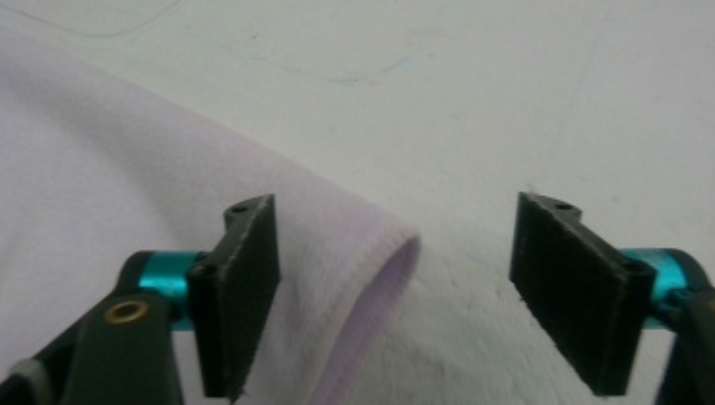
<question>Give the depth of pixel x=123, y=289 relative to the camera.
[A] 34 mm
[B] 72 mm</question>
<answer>[B] 72 mm</answer>
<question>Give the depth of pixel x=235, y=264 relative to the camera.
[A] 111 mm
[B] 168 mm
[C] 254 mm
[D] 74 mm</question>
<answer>[D] 74 mm</answer>
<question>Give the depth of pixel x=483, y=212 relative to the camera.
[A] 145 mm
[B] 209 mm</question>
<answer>[A] 145 mm</answer>
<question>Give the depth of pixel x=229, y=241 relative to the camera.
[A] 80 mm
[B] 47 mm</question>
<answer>[A] 80 mm</answer>
